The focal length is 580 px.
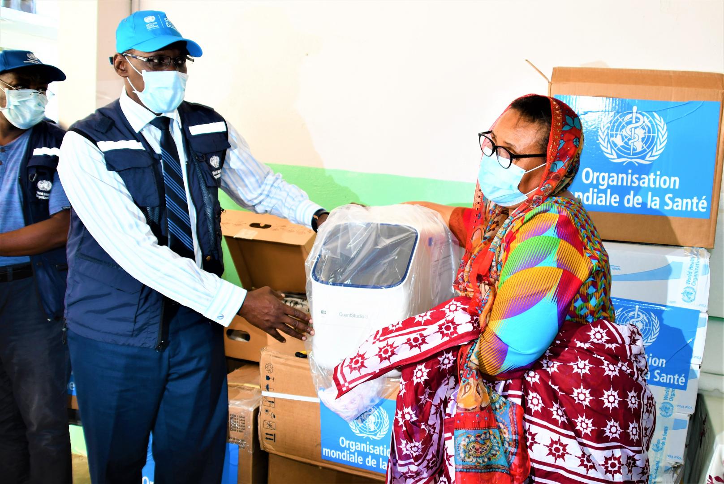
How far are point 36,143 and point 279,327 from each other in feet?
4.37

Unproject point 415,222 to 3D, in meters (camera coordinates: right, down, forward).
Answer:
(0.16, -0.06, 1.71)

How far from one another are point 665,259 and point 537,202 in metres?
0.85

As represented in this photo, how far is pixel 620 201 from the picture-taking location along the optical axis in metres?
1.90

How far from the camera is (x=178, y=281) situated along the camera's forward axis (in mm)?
1550

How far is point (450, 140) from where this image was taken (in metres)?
2.44

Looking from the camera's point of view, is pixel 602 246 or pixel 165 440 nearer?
pixel 602 246

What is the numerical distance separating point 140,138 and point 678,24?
1.92 metres

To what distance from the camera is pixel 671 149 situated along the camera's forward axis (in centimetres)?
184

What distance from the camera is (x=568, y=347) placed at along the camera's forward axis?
48.2 inches

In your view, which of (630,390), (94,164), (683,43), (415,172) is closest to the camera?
(630,390)

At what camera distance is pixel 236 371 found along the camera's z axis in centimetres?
247

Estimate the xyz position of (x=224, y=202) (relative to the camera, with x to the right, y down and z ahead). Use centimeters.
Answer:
(-70, -20, 293)

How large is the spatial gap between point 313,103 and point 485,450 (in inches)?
73.0

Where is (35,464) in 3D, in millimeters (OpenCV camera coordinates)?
(-1299, 886, 2287)

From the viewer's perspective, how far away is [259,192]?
77.2 inches

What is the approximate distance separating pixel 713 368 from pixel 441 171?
4.12ft

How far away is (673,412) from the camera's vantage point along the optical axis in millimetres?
1912

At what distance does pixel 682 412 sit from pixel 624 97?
1055mm

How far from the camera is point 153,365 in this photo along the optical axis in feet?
5.33

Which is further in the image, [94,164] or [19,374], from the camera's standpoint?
[19,374]

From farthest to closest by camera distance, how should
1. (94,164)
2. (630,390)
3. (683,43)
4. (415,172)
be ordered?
(415,172) > (683,43) > (94,164) > (630,390)

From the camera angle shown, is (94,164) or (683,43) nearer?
(94,164)
